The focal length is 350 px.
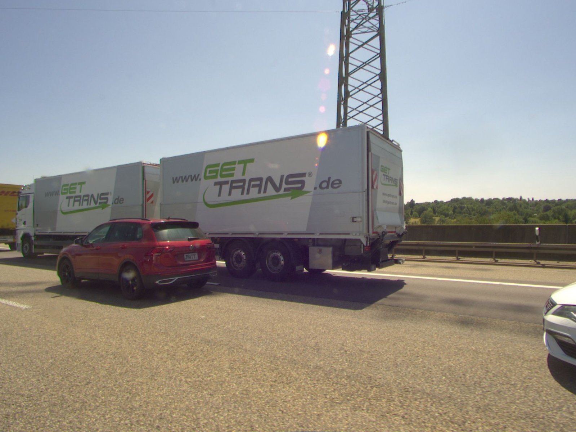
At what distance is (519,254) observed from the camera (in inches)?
530

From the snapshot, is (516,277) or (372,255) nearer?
(372,255)

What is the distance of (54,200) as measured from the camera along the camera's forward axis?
1614 cm

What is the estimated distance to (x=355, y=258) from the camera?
27.5 ft

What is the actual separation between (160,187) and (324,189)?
20.5ft

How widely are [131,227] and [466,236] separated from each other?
12883 millimetres

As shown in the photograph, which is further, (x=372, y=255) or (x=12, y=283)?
(x=12, y=283)

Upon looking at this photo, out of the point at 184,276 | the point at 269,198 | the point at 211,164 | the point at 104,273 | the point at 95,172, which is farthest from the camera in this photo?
the point at 95,172

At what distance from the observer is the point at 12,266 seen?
13.7 m

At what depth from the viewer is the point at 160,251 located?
7016mm

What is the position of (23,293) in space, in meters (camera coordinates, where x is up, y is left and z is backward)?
(-1.66, 5.85, -8.12)

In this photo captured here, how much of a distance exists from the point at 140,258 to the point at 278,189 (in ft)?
12.2

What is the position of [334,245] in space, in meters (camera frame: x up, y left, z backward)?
(-0.72, -1.20, -9.01)

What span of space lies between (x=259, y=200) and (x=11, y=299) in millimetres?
5704

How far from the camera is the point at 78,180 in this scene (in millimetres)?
15089

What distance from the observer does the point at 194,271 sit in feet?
24.2

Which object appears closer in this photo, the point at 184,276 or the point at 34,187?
the point at 184,276

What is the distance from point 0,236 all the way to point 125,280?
2130 cm

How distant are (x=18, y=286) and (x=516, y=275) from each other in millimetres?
13731

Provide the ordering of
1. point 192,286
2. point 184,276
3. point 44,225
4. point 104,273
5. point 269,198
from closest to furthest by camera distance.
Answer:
1. point 184,276
2. point 104,273
3. point 192,286
4. point 269,198
5. point 44,225

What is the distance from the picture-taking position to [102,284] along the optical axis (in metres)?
9.18

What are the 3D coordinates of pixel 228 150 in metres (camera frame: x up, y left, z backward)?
(1.81, 1.68, -10.27)

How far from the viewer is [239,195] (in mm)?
10171
